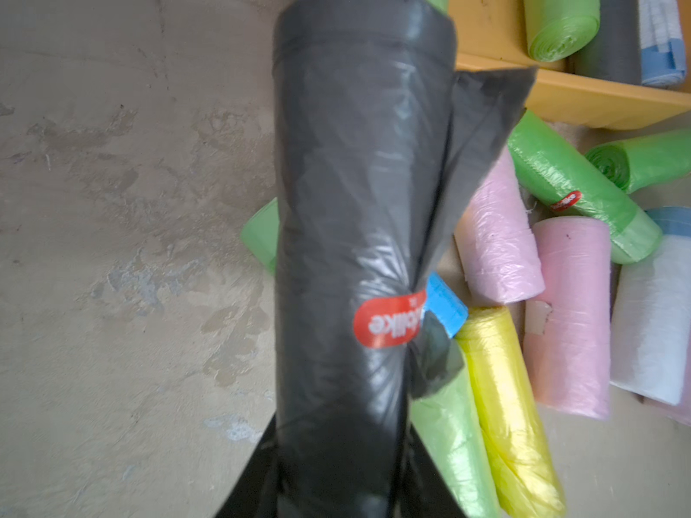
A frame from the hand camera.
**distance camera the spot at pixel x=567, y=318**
212 mm

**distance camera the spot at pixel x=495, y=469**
203 mm

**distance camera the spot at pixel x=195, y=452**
202 mm

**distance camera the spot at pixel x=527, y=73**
67 mm

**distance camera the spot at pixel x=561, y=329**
213 mm

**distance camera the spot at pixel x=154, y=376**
201 mm

